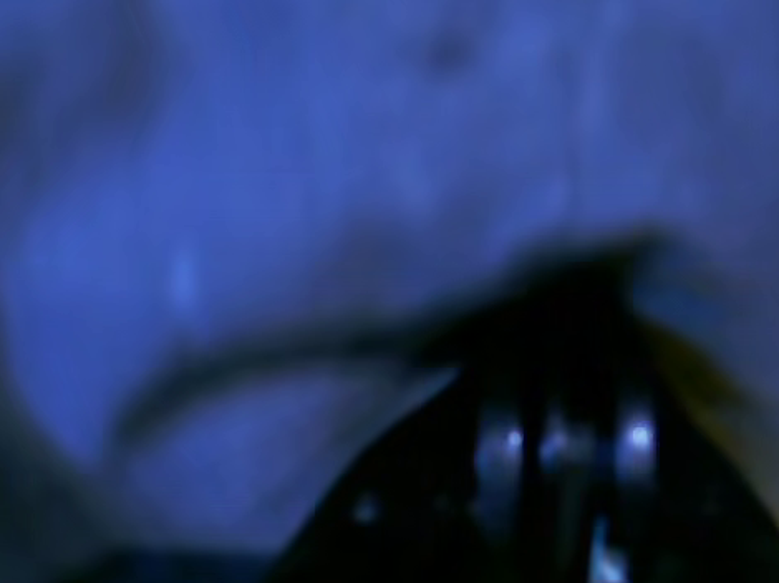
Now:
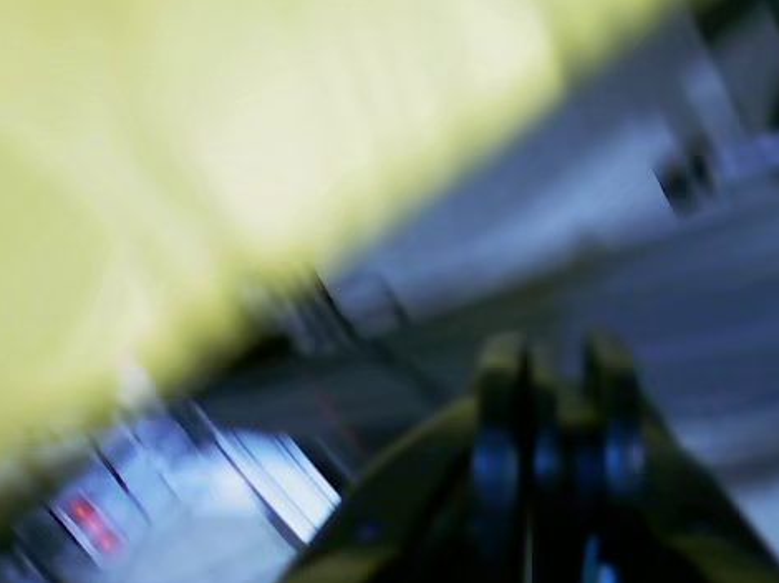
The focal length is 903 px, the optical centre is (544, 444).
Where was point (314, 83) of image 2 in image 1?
out of view
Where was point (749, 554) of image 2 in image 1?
on the gripper
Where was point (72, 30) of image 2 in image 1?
out of view
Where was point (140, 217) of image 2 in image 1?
out of view
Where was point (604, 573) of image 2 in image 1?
on the gripper
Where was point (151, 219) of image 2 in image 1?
out of view
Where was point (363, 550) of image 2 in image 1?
on the gripper
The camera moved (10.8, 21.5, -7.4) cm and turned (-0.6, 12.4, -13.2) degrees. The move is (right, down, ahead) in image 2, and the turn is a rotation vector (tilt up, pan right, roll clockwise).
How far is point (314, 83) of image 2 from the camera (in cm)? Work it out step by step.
Same point in image 1: out of view, so can't triangulate
Depth by eye ≈ 21.5 cm
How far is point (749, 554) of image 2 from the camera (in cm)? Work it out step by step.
Same point in image 1: it moves with the camera, so can't triangulate
Depth by eye ≈ 8.2 cm
